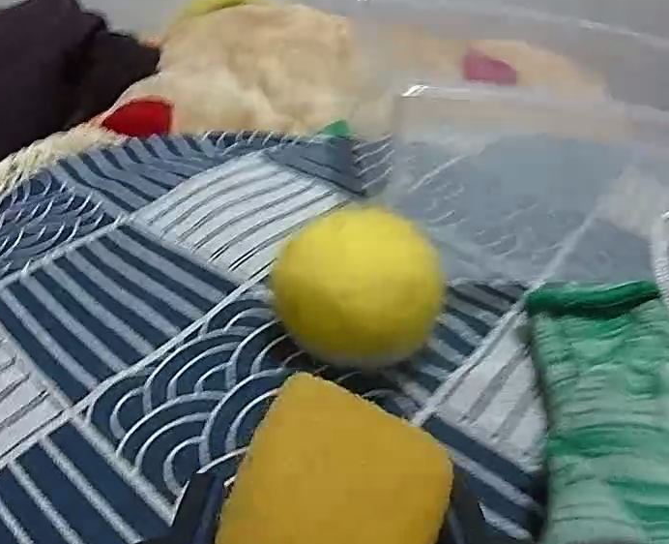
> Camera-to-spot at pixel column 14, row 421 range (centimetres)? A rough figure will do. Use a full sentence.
The spot at pixel column 14, row 421 has a depth from the camera of 15 cm.
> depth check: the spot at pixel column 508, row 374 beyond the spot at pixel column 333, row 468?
Yes
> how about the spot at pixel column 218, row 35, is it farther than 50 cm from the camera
Yes
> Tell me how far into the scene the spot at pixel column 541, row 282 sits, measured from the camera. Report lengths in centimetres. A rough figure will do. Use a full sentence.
As far as I can tell, the spot at pixel column 541, row 282 is 21 cm from the camera.
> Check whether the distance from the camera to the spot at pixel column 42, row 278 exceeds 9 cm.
Yes
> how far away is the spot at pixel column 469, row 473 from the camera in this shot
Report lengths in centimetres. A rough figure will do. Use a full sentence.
The spot at pixel column 469, row 473 is at a depth of 15 cm.
